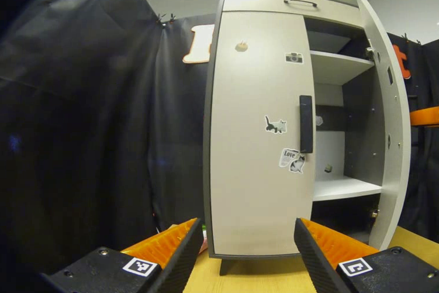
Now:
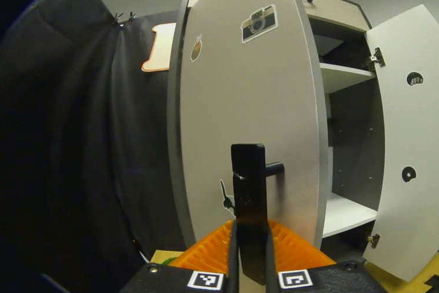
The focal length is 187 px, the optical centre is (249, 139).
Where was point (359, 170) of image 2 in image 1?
[362, 143]
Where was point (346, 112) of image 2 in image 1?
[354, 98]
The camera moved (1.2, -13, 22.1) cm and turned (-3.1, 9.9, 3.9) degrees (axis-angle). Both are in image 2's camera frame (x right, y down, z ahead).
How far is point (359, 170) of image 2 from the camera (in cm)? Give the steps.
Match in image 1: (362, 143)
Lens distortion: too large to triangulate
Estimated depth ~ 41.5 cm
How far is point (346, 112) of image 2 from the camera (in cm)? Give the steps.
Match in image 1: (354, 98)
Lens distortion: too large to triangulate
Estimated depth ~ 44.7 cm
